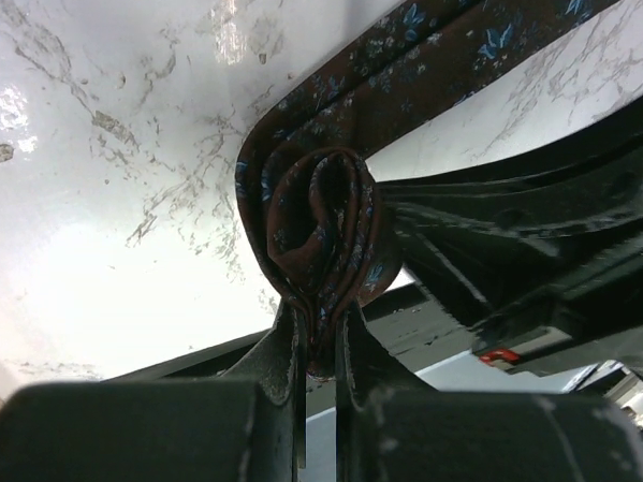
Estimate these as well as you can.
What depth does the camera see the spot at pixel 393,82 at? 16.5 cm.
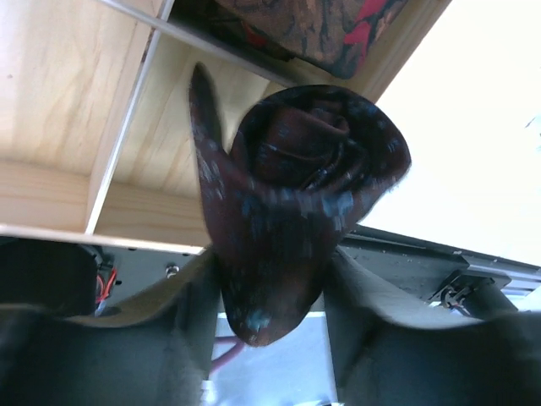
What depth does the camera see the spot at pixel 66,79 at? 15.7 cm.
